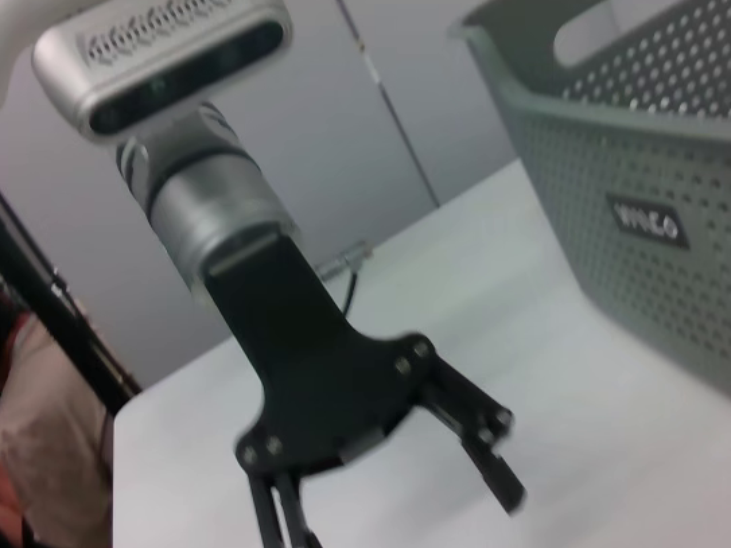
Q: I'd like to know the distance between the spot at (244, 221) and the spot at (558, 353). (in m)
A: 0.221 m
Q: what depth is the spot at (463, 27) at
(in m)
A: 0.439 m
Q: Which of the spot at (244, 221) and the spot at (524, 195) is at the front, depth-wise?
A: The spot at (244, 221)
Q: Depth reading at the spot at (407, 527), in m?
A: 0.430 m
